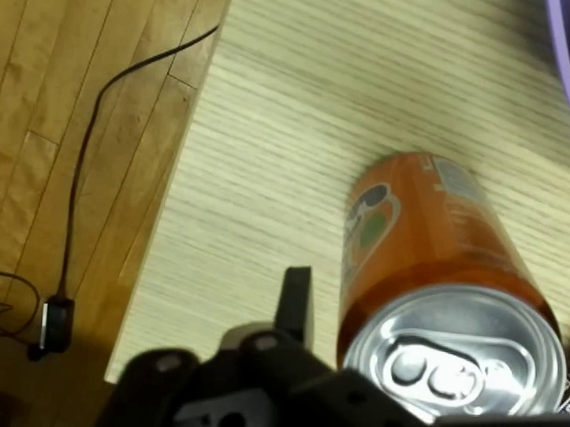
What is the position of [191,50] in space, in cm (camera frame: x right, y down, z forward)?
(-14.7, -26.2, 95.0)

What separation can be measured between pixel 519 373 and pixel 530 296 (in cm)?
1.9

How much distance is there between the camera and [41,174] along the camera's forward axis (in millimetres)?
1071

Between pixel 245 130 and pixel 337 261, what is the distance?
67 millimetres

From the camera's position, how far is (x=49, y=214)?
1101mm

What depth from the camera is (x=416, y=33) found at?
0.668 feet

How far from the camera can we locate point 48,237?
112.0cm

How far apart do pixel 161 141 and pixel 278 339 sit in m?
0.94

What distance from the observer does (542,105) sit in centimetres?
20.7

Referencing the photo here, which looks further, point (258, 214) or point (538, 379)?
point (258, 214)

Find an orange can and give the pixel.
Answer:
(434, 240)

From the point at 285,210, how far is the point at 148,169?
84.4cm

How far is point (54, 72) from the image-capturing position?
39.17 inches

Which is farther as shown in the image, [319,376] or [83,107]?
[83,107]

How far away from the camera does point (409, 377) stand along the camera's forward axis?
136mm

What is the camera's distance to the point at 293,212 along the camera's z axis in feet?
0.77

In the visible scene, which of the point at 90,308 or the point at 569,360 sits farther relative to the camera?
the point at 90,308

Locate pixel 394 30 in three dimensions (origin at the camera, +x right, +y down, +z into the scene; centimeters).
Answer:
(3.9, -6.6, 20.4)
